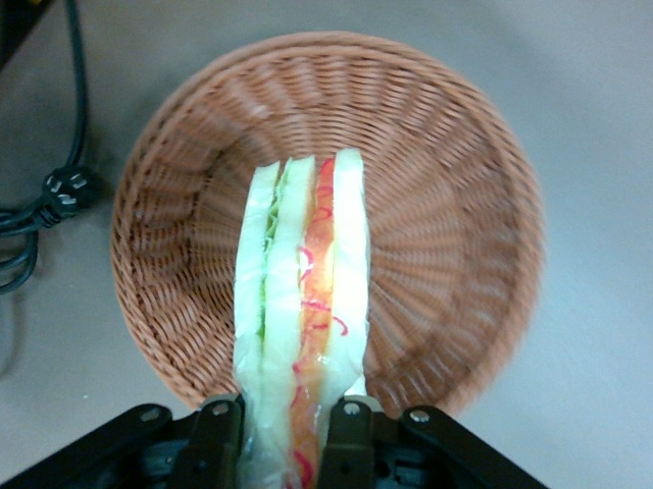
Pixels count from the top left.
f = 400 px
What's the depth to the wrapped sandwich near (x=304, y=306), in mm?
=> It's about 132mm away.
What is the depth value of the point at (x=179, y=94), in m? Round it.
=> Somewhere near 0.25m.
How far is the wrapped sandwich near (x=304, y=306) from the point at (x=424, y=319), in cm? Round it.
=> My estimate is 20cm.
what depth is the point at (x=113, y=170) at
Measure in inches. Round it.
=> Maybe 12in.
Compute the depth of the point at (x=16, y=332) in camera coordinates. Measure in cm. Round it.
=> Roughly 34cm.
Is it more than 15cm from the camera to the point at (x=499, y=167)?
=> yes
